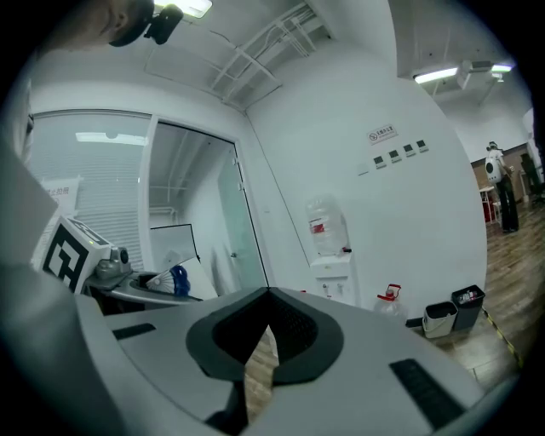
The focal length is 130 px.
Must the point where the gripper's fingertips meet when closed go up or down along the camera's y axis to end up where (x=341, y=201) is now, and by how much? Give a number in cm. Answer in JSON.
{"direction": "up", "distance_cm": 20.9}

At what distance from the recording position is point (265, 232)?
131.3cm

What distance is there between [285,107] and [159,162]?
2.82 meters

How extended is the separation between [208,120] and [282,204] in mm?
1271

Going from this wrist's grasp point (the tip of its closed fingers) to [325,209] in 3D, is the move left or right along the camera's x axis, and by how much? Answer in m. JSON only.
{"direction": "right", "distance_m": 0.384}

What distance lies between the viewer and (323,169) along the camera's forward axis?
1063mm

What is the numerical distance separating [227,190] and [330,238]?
1.42m

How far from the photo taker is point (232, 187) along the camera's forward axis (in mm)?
1521

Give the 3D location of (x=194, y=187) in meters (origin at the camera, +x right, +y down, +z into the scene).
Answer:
(-1.836, -0.764, 2.732)

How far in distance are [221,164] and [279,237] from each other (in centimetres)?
149.5

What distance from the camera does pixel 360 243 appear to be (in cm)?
91.8

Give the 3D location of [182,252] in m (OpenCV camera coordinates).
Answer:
(-1.440, 0.523, 1.796)

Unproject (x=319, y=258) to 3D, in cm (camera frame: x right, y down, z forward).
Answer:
(36.5, 29.6, 93.4)

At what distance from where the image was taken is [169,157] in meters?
2.22

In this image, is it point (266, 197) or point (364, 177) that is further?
point (266, 197)

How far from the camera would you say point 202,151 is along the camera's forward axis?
2.46m

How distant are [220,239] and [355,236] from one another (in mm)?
1948

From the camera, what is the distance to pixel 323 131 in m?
1.01

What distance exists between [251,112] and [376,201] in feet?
6.33

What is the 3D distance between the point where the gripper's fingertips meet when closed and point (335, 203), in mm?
929

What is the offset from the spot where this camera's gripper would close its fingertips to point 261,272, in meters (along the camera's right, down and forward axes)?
(-0.104, 0.471, 1.109)

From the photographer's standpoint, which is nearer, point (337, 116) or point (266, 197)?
point (337, 116)

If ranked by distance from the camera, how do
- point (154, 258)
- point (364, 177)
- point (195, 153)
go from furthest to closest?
point (195, 153) > point (154, 258) > point (364, 177)

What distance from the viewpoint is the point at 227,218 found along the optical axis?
1.83 meters

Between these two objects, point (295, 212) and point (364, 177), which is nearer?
point (364, 177)

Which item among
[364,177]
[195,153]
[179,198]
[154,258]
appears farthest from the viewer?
[179,198]

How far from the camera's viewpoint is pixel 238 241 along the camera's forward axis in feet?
5.31
